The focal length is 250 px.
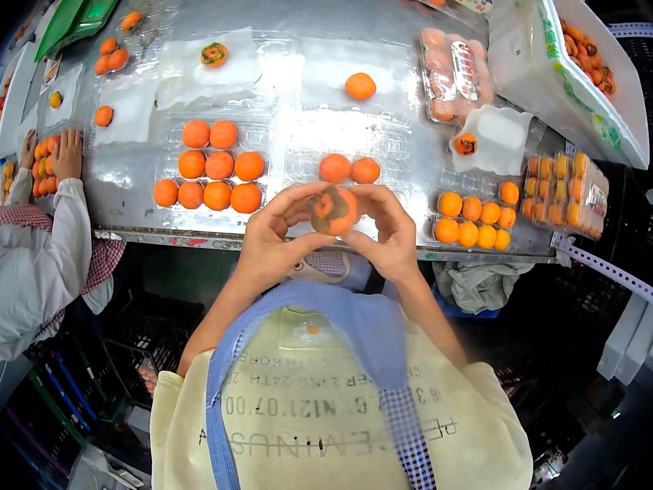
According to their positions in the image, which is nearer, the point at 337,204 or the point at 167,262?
the point at 337,204

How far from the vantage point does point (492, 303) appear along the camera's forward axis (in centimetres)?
107.8

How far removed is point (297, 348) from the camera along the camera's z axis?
0.717 feet

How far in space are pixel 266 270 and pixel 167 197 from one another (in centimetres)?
28.4

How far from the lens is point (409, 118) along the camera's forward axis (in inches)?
16.16

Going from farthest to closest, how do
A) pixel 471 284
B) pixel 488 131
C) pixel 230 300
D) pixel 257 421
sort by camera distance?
pixel 471 284 > pixel 488 131 > pixel 230 300 > pixel 257 421

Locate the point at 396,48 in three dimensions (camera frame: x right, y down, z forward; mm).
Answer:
(126, -369, 350)

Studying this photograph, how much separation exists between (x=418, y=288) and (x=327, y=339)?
0.434 feet

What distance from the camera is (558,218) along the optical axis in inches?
14.09

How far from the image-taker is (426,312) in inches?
11.96

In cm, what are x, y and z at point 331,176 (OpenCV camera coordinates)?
(0.8, -11.3, 40.4)

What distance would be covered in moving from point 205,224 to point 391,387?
0.404 metres

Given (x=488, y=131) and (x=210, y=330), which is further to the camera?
(x=488, y=131)

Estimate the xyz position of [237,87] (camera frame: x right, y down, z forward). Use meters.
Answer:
(-0.157, -0.272, 0.354)

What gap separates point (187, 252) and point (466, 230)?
112.7cm

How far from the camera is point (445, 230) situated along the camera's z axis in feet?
1.444

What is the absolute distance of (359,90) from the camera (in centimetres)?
35.8

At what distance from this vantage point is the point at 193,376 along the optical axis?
0.724ft

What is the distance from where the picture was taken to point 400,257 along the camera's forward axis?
0.862 ft

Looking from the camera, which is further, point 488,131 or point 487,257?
point 487,257

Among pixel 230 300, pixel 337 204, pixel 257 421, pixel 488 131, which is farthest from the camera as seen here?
pixel 488 131

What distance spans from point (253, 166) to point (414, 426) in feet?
1.299

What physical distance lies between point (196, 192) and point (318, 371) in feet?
1.124
